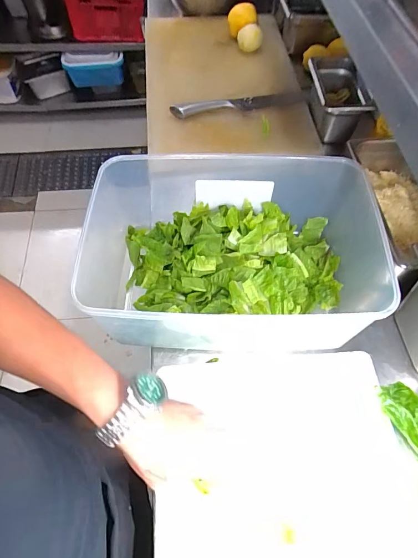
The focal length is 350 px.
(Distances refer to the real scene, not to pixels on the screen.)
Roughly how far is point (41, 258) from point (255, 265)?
152.5cm

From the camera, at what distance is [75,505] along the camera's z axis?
29.1 centimetres

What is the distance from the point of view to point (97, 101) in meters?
2.009

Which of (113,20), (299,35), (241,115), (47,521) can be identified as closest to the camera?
(47,521)

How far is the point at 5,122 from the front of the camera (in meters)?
2.094

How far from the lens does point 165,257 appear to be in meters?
0.568

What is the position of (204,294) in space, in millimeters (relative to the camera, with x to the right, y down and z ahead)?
(-6, 24, 525)

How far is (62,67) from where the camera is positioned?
72.80 inches

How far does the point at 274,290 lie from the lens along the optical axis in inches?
20.21

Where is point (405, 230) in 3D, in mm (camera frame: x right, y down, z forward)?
(309, -76, 552)

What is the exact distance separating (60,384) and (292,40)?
0.943 m

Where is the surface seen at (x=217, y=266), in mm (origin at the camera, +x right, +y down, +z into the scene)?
(13, -19, 538)

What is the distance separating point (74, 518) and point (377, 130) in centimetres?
70.3

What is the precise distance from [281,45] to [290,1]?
4.41 inches

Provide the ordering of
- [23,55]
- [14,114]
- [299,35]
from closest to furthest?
[299,35], [23,55], [14,114]

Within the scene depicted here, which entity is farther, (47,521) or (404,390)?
(404,390)

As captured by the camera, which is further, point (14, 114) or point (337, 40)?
point (14, 114)

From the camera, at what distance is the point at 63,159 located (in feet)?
6.307

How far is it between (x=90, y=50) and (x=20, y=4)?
15.57 inches

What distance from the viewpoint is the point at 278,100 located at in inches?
29.37

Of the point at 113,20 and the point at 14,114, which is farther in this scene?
the point at 14,114

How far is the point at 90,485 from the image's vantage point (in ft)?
1.089

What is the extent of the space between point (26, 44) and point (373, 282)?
2.056 metres
